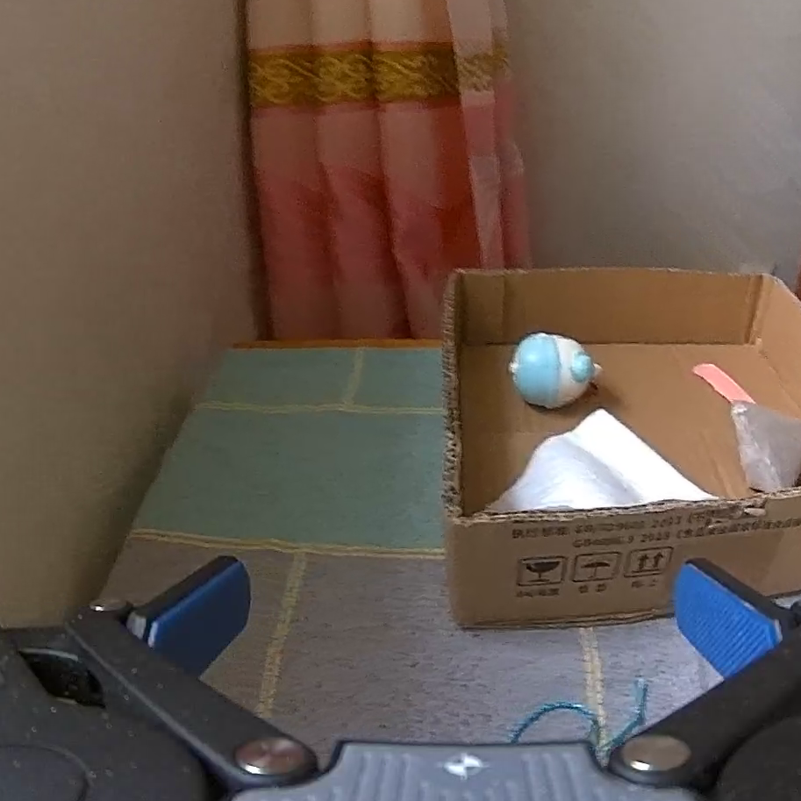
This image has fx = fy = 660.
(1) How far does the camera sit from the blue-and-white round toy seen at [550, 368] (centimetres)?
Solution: Close to 39.3 cm.
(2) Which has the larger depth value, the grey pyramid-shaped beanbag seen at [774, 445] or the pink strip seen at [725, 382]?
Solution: The pink strip sits farther back.
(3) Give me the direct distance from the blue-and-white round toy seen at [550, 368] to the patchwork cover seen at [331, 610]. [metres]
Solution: About 0.190 m, straight-line.
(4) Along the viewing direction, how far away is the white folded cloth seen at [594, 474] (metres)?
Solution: Close to 0.334 m.
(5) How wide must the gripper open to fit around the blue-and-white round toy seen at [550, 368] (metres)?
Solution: roughly 0.049 m
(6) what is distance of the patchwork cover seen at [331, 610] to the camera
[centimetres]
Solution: 30.8 cm or so.
